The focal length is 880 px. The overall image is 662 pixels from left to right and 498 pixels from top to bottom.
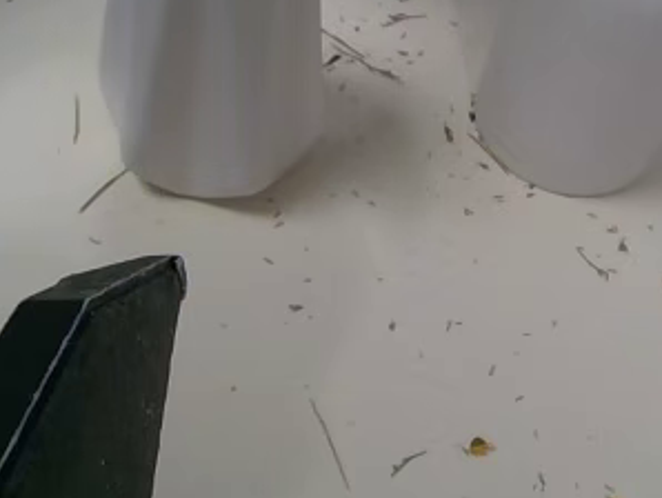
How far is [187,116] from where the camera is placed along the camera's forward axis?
27.9 centimetres

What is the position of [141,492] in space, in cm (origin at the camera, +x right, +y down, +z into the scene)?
(-1.9, 2.4, 9.1)

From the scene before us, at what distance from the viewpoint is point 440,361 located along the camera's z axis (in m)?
0.292

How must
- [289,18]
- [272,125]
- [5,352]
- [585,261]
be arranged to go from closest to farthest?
[5,352] < [289,18] < [272,125] < [585,261]

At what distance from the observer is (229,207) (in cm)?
31.4

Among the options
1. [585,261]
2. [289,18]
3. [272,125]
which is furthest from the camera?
[585,261]

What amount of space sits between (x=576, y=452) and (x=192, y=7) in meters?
0.180

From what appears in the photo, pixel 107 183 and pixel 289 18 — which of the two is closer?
pixel 289 18

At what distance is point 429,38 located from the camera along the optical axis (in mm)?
378

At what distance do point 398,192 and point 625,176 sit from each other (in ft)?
0.288

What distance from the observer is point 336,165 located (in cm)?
33.2

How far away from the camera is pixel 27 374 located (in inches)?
2.80

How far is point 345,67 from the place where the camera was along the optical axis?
361 mm

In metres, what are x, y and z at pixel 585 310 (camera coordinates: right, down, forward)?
(0.091, 0.022, 0.311)

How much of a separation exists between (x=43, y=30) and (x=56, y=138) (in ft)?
0.187

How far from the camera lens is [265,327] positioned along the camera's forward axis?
29.0 cm

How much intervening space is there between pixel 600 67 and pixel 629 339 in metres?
0.096

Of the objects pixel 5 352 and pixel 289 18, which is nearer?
pixel 5 352

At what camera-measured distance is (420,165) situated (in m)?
0.338

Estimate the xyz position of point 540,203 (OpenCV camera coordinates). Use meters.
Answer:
(0.081, -0.018, 0.335)

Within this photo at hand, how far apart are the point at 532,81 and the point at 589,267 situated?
0.073 metres

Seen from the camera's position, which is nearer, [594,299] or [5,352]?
[5,352]
